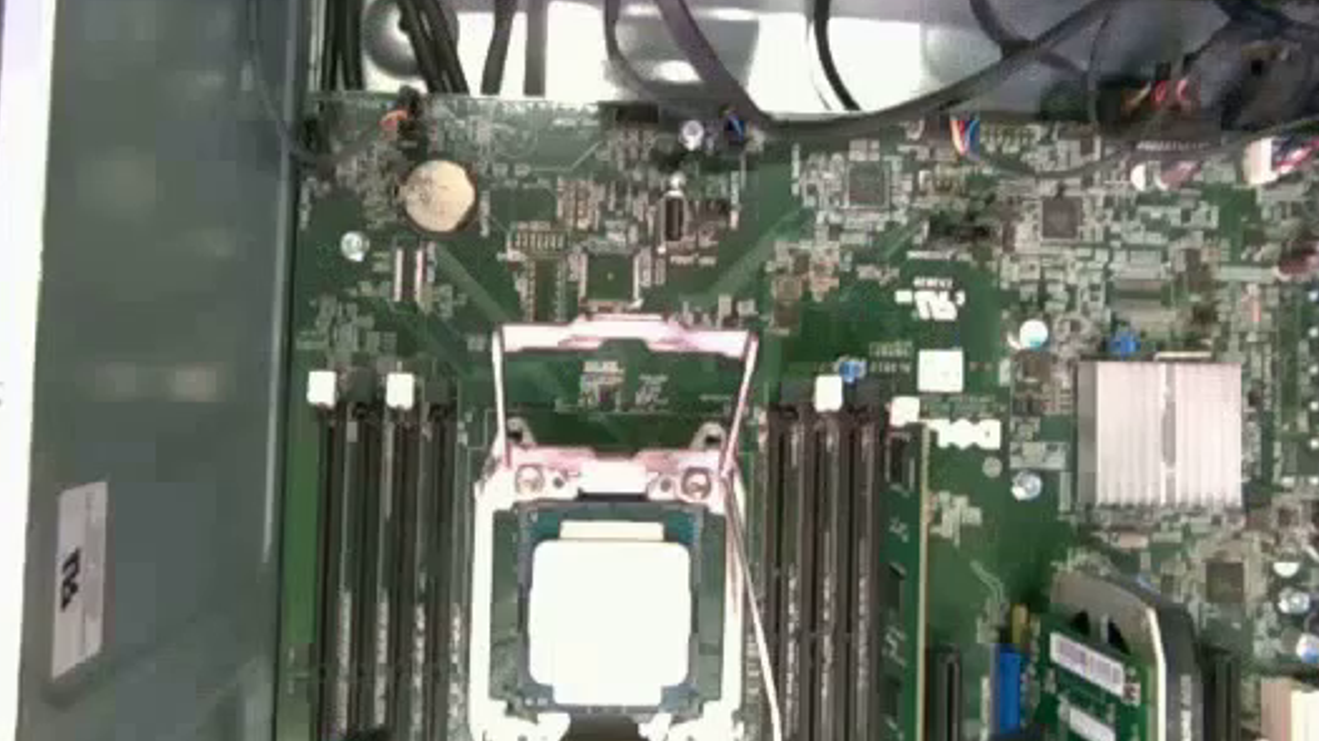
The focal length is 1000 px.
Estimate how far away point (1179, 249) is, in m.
0.292
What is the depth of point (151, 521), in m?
0.195
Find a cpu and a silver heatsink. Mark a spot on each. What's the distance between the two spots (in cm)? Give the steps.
Cpu: pixel (606, 619), depth ≈ 26.5 cm
Silver heatsink: pixel (1156, 433), depth ≈ 28.2 cm
Offset in the image plane ≈ 16.3 cm
Depth offset = 28.2 - 26.5 = 1.7 cm
Total distance = √(offset in the image plane² + depth offset²) = √(16.3² + 1.7²) = 16.4 cm
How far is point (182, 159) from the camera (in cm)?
20.3
